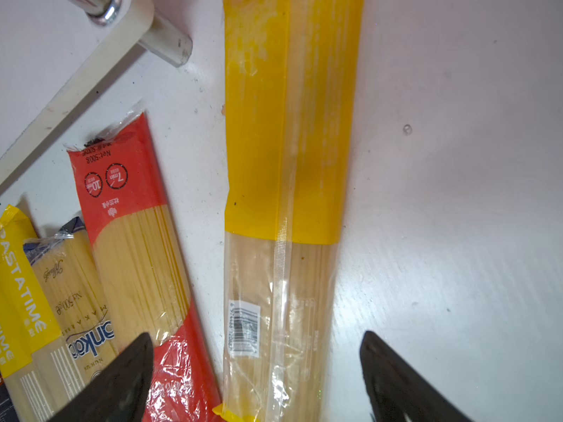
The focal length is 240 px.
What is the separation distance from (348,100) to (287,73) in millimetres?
38

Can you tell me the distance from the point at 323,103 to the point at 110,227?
0.196 m

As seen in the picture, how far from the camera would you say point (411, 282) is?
165mm

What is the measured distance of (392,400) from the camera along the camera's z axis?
0.267 ft

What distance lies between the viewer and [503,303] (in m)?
0.155

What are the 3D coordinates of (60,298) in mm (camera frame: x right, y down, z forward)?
(-237, 87, 225)

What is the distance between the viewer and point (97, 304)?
0.730ft

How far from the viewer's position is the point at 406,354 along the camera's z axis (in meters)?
0.171

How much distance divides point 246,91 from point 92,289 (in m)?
0.239

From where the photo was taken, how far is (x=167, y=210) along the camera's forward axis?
0.656 ft

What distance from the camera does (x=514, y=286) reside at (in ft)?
0.501

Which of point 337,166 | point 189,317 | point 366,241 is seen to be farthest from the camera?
point 189,317

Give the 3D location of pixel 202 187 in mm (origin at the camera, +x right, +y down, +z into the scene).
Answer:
(-69, -19, 196)

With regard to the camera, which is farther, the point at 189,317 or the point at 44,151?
the point at 44,151

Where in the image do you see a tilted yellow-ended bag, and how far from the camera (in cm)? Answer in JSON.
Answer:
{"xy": [286, 183], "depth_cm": 14.6}

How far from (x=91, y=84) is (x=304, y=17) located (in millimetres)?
144

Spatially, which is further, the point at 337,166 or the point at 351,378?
the point at 351,378

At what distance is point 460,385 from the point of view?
0.544 ft
